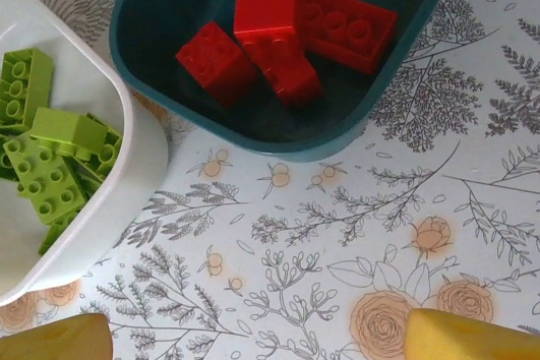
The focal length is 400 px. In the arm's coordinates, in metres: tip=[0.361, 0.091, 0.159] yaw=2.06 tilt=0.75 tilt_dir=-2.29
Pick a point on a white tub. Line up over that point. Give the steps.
White tub: pixel (128, 201)
Spot straight below the gripper: (335, 303)
Gap right in the picture ≈ -0.113 m
Gap up in the picture ≈ 0.060 m
Picture right, in the arm's axes = (cos(yaw), sin(yaw)) = (cos(2.06), sin(2.06)) = (-0.470, 0.883)
Picture up, in the arm's axes = (-sin(yaw), cos(yaw)) = (-0.883, -0.470)
Move = gap right * picture right + gap up * picture up = -0.113 * (-0.470, 0.883) + 0.060 * (-0.883, -0.470) = (0.000, -0.128) m
New position = tip + move = (0.361, 0.091) + (0.000, -0.128) = (0.361, -0.037) m
Length of the move = sqrt(0.000^2 + (-0.128)^2) = 0.128 m
Lined up already (within 0.02 m)? 0.128 >= 0.02, so no
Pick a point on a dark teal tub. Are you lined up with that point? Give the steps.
Dark teal tub: pixel (154, 39)
Spot straight below the gripper: (335, 303)
Gap right in the picture ≈ -0.099 m
Gap up in the picture ≈ 0.165 m
Picture right, in the arm's axes = (cos(yaw), sin(yaw)) = (cos(2.06), sin(2.06)) = (-0.470, 0.883)
Picture up, in the arm's axes = (-sin(yaw), cos(yaw)) = (-0.883, -0.470)
Move = gap right * picture right + gap up * picture up = -0.099 * (-0.470, 0.883) + 0.165 * (-0.883, -0.470) = (-0.099, -0.165) m
New position = tip + move = (0.361, 0.091) + (-0.099, -0.165) = (0.262, -0.074) m
Length of the move = sqrt((-0.099)^2 + (-0.165)^2) = 0.192 m
Lined up (within 0.02 m)? 0.192 >= 0.02, so no
